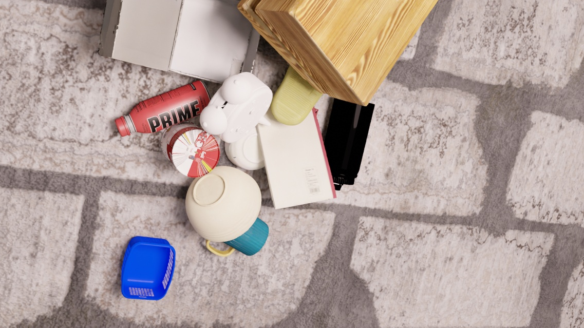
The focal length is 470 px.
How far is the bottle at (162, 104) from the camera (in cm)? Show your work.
Edges: (116, 128), (208, 93)
Actual span parallel to the image plane ≈ 18.2 cm
Span in pixels = sqrt((208 - 116)^2 + (128 - 93)^2) = 98 px
Distance from the camera = focal length * actual span / span in pixels = 470 * 18.2 / 98 = 87.3 cm
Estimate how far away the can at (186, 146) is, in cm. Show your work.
Edges: (171, 126), (207, 173)
Actual span parallel to the image plane ≈ 11.0 cm
Span in pixels = sqrt((207 - 171)^2 + (173 - 126)^2) = 59 px
Distance from the camera = focal length * actual span / span in pixels = 470 * 11.0 / 59 = 87.6 cm
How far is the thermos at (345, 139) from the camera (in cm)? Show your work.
Edges: (356, 104), (336, 190)
Actual span parallel to the image plane ≈ 18.9 cm
Span in pixels = sqrt((356 - 336)^2 + (190 - 104)^2) = 88 px
Distance from the camera = focal length * actual span / span in pixels = 470 * 18.9 / 88 = 100.9 cm
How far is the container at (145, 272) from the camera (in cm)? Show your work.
Edges: (148, 237), (148, 299)
Actual span parallel to the image plane ≈ 12.3 cm
Span in pixels = 299 - 237 = 62 px
Distance from the camera = focal length * actual span / span in pixels = 470 * 12.3 / 62 = 93.2 cm
